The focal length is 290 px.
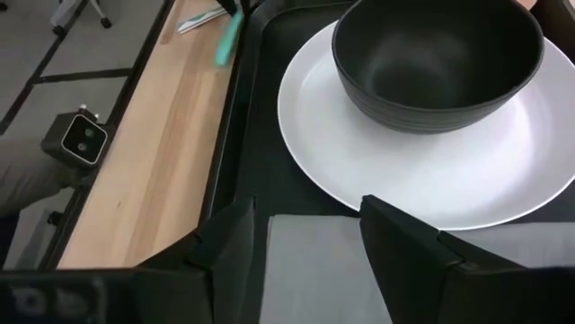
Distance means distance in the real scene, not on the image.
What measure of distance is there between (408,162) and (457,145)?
4.7cm

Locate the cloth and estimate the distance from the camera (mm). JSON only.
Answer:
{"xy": [314, 271], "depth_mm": 220}

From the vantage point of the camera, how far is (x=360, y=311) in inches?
8.14

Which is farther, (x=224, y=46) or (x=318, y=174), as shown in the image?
(x=224, y=46)

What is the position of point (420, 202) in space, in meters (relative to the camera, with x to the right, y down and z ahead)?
(0.110, 0.034, 0.238)

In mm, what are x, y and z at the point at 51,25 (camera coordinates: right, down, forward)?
(-1743, -997, 2152)

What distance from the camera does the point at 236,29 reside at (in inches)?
15.40

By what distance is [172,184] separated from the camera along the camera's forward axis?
0.302 meters

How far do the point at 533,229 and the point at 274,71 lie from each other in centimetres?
28.8

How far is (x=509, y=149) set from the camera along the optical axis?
24.7cm

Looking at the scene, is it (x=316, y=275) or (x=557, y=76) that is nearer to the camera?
(x=316, y=275)

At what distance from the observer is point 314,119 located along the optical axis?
11.67 inches

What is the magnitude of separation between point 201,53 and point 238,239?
1.216 ft

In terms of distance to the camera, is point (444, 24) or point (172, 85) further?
point (172, 85)

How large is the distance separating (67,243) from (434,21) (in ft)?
1.361

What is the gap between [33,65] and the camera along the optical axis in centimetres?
195.4

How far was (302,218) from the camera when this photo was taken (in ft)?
0.820

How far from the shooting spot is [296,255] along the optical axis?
228 millimetres
